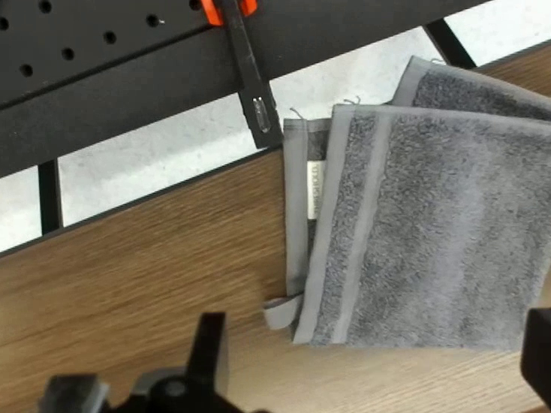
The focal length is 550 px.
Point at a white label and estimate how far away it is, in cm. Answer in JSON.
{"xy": [317, 166], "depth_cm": 35.2}
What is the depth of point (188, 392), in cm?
11.2
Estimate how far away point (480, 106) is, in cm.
33.3
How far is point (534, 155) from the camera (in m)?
0.33
